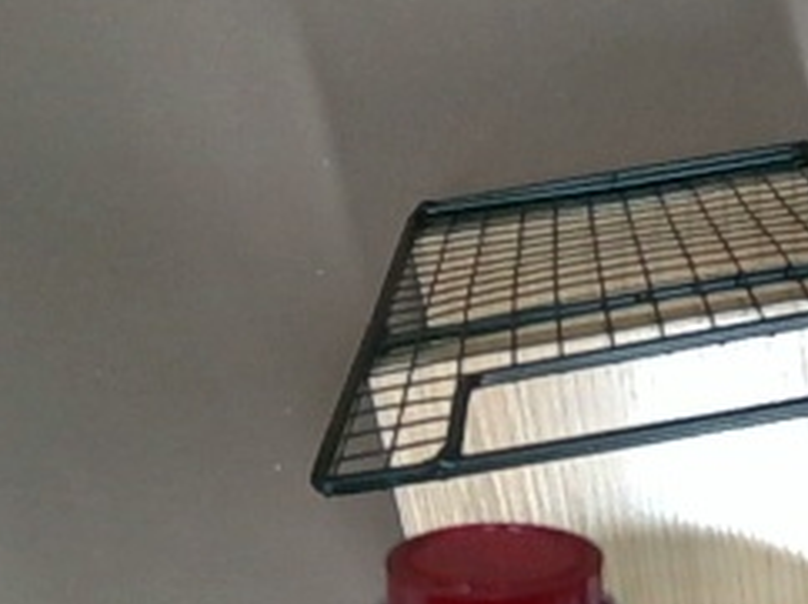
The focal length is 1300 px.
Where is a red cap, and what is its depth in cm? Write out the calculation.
Position in the image: (482, 585)
Opposite edges: (388, 590), (602, 590)
Apparent span = 602 - 388 = 214 px
Physical span ≈ 2.3 cm
Distance from the camera = focal length × physical span / apparent span = 1300 × 2.3 / 214 = 14.0 cm
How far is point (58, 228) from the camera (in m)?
0.491
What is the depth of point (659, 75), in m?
0.478
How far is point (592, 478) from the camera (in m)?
0.365
